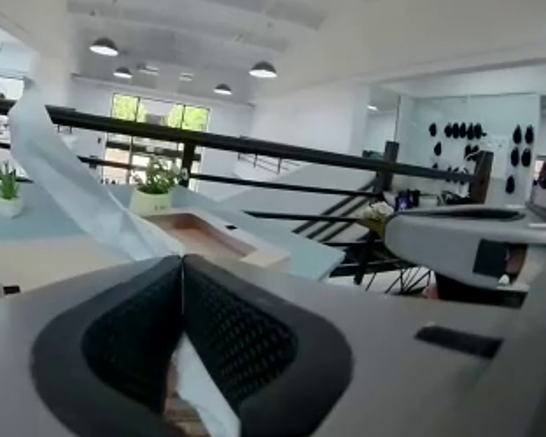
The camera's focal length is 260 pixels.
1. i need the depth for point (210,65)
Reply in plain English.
19.1 ft, roughly.
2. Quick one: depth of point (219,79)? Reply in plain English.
19.8 ft from the camera.
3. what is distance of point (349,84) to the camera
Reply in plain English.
I'd say 15.1 ft.
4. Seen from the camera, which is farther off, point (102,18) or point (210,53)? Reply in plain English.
That's point (210,53).
